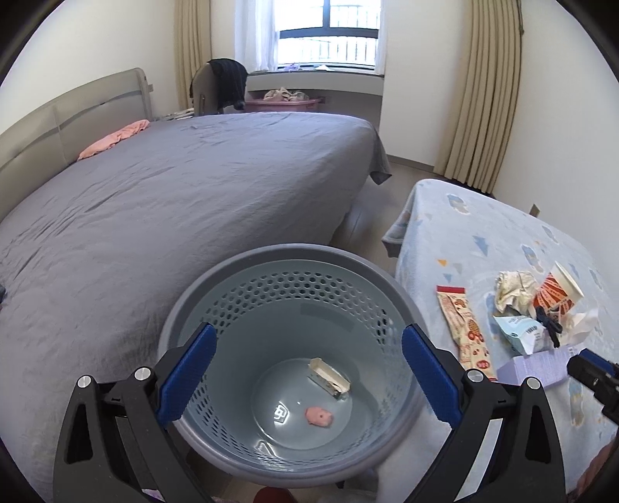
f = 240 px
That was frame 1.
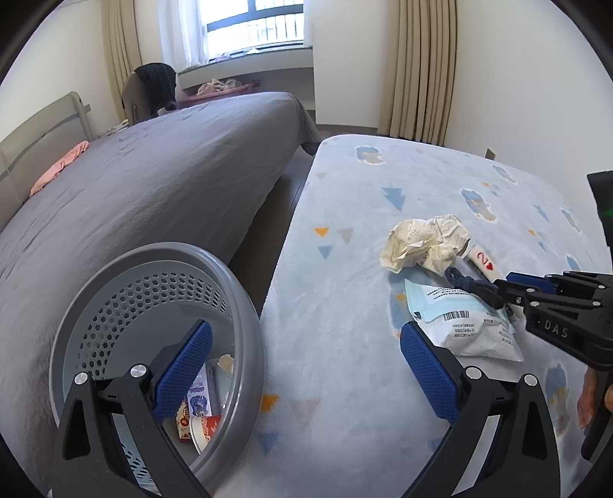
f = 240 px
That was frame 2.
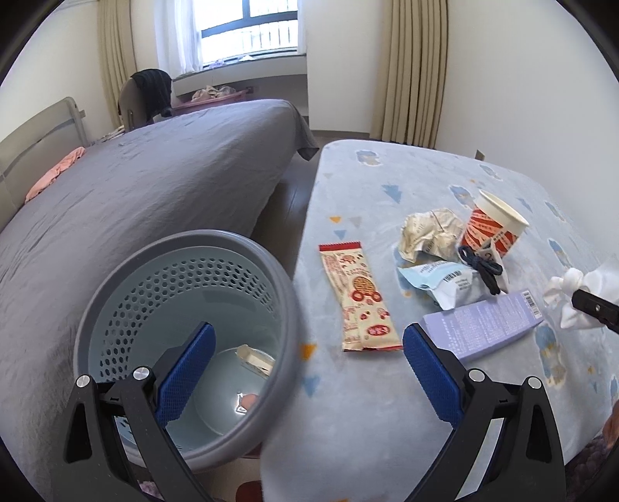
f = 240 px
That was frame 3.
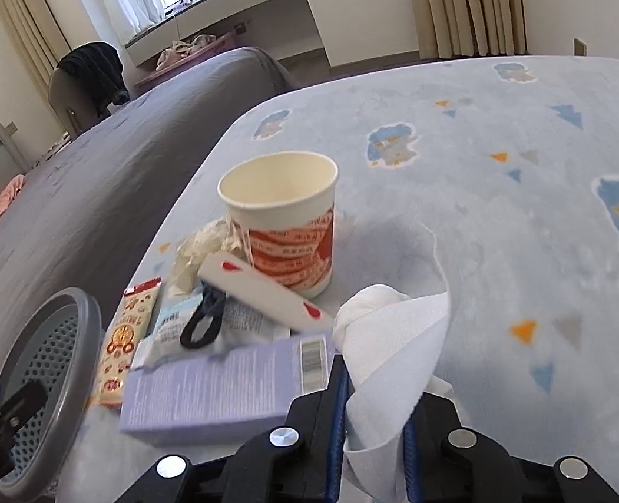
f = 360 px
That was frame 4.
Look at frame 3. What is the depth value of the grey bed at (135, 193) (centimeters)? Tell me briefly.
35.1 cm, roughly.
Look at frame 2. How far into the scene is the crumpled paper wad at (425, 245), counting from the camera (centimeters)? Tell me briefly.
18.8 cm or so.
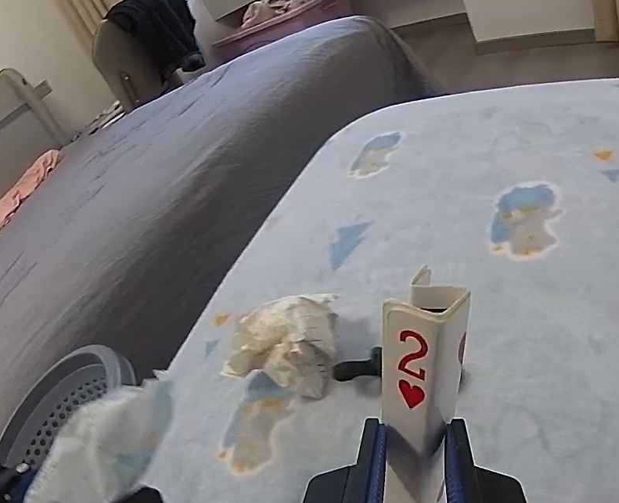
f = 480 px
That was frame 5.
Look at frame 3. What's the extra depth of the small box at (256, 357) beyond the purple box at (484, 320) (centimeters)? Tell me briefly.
I'd say 22.6 cm.
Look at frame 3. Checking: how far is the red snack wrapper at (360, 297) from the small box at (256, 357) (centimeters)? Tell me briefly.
Approximately 27.3 cm.
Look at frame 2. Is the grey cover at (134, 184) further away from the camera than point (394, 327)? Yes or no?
Yes.
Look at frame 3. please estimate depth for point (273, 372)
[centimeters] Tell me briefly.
Roughly 15.0 cm.
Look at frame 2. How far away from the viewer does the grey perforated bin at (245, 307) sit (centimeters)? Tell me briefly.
Its depth is about 17.2 cm.
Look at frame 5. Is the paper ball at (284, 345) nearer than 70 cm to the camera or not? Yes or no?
Yes.
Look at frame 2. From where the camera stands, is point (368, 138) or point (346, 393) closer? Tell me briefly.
Closer: point (346, 393)
